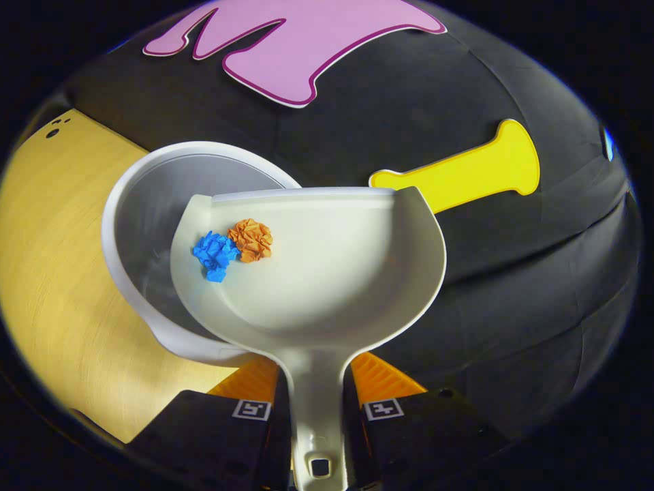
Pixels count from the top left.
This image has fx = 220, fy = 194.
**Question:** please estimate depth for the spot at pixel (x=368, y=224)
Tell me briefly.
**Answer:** Depth: 0.173 metres.

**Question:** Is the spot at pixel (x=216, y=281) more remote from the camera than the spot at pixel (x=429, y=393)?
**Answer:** yes

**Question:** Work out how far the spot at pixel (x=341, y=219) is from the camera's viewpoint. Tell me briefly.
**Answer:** Approximately 0.173 metres.

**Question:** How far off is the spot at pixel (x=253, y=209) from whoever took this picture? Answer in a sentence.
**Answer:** I'd estimate 0.171 metres.

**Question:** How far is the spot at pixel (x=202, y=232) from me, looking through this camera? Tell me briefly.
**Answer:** About 0.160 metres.

